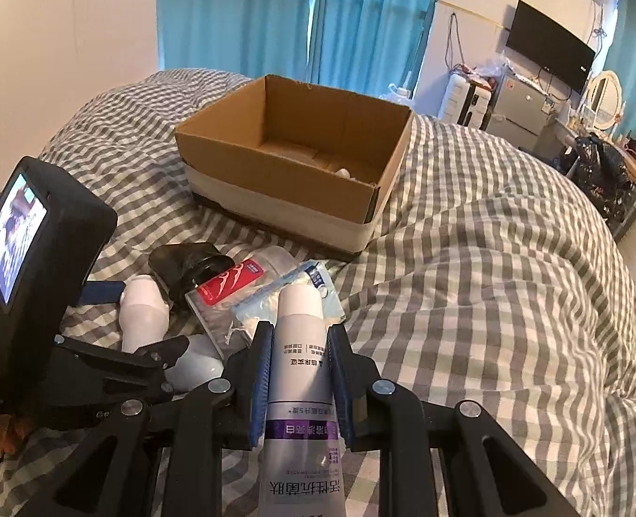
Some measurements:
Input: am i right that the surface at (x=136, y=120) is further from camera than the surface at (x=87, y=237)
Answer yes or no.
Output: Yes.
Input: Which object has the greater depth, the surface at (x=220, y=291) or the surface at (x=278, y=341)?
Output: The surface at (x=220, y=291).
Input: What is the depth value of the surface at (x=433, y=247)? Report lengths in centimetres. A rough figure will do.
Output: 27 cm.
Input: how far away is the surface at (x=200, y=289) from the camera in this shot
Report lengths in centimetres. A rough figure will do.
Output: 20 cm.
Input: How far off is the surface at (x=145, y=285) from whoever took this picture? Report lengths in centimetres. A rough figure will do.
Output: 20 cm.
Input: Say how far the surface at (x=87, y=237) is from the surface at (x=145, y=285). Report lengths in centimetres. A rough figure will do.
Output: 13 cm.
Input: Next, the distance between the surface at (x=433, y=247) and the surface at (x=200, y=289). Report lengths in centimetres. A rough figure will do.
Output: 21 cm.
